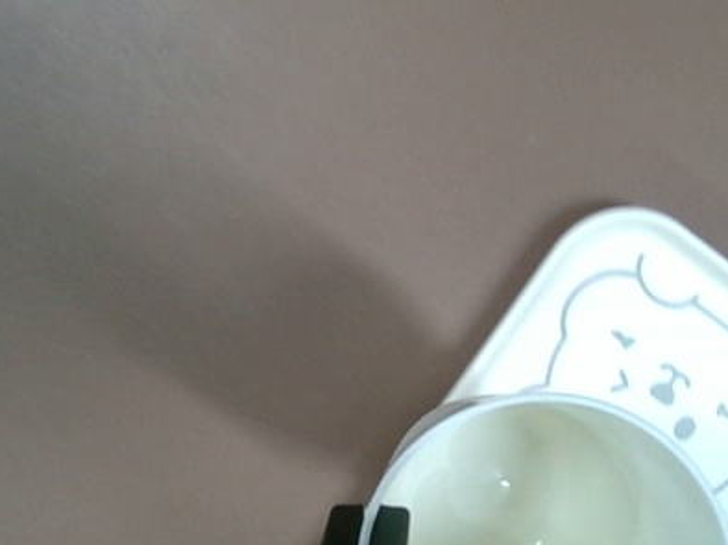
Measured from the camera, the farther of the cup @ x=575, y=536 and the spot at x=309, y=472 is the spot at x=309, y=472.
Of the pair the spot at x=486, y=470 and the spot at x=601, y=32, the one farther out is the spot at x=601, y=32.
The spot at x=309, y=472 lies at a distance from the cup @ x=575, y=536 of about 109 mm.
The camera is separated from the spot at x=656, y=80 by 262 mm.
